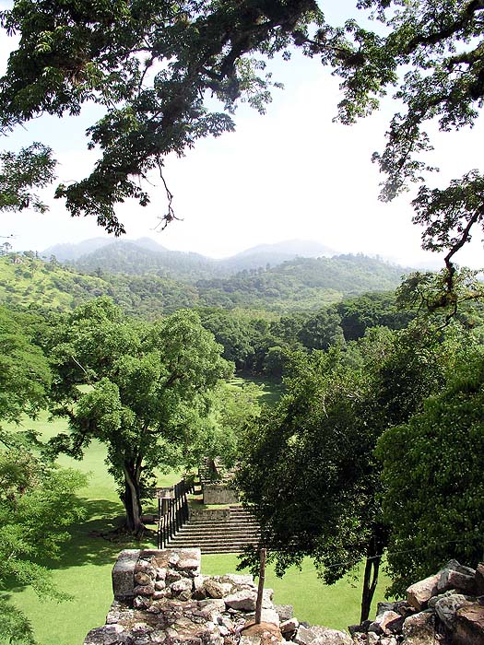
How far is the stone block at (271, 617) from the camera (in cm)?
568.0
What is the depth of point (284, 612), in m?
6.18
